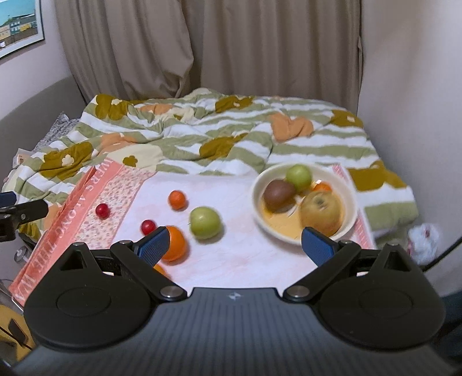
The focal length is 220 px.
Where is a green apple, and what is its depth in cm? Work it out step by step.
Pixel: (206, 222)
Edges: (201, 206), (209, 239)
Apparent span = √((209 - 201)² + (239 - 206)²) = 34 px
Actual span ≈ 5.5 cm
Distance from the camera = focal length · actual span / apparent span = 220 · 5.5 / 34 = 35.6 cm
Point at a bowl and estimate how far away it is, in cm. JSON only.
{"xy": [350, 199], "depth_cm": 36.4}
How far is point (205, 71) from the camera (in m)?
1.35
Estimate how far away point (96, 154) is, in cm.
92.8
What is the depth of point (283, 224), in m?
0.37
